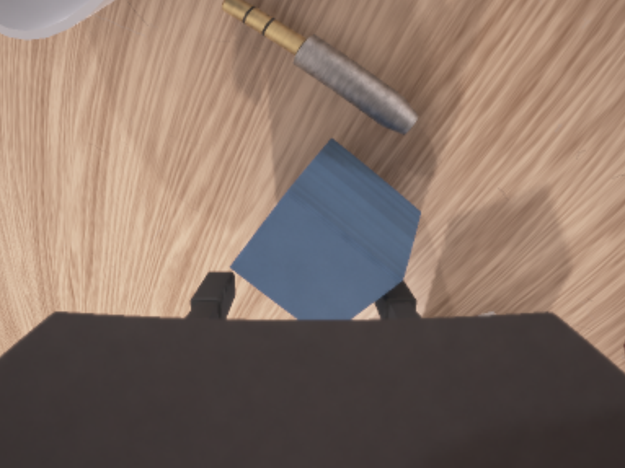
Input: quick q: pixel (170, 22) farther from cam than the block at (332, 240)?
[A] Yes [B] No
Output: [A]
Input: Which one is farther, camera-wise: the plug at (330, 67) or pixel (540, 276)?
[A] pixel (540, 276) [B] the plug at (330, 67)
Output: [A]
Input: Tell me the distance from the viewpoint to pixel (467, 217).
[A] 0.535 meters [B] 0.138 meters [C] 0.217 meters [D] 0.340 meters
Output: [B]
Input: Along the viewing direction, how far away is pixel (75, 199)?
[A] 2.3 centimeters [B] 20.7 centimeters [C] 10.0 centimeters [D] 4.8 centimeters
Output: [B]
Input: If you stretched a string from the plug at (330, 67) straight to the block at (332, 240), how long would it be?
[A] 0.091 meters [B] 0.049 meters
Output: [B]
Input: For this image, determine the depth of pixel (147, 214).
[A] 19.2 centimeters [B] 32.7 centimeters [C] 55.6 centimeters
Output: [A]
